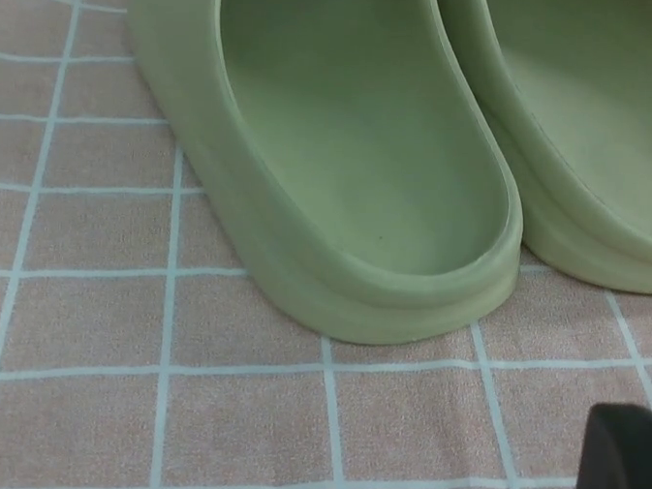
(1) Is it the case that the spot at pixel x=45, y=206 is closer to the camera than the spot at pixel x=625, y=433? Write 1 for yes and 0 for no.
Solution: 0
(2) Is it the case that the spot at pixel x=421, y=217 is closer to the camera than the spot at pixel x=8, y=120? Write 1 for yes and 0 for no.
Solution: 1
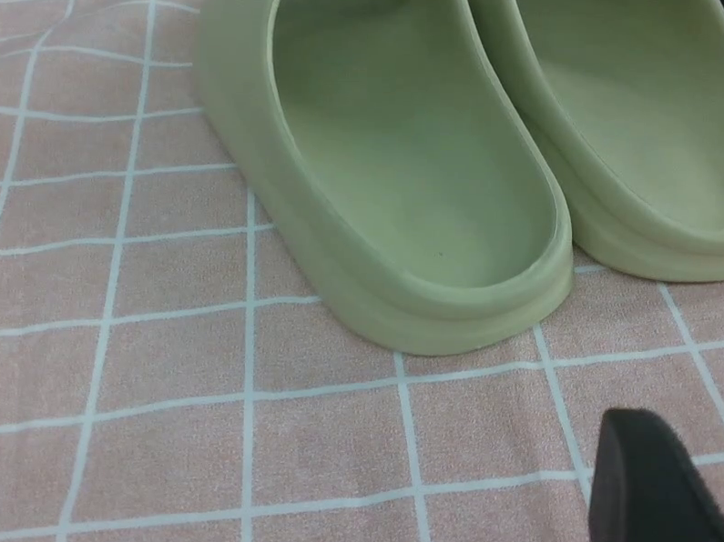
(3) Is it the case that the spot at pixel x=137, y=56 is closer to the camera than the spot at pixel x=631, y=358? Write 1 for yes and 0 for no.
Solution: 0
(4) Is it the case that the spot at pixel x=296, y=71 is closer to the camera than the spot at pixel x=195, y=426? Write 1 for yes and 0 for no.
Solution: 0
